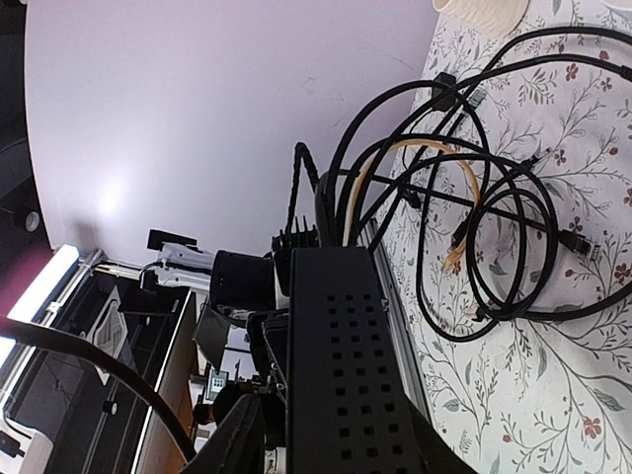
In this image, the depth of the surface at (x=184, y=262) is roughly 427 millimeters.
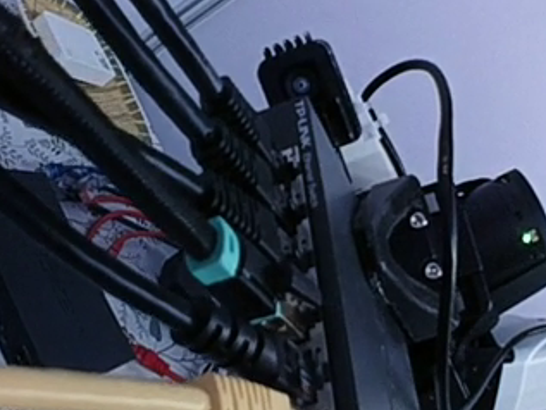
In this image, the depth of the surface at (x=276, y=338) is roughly 111 millimeters.
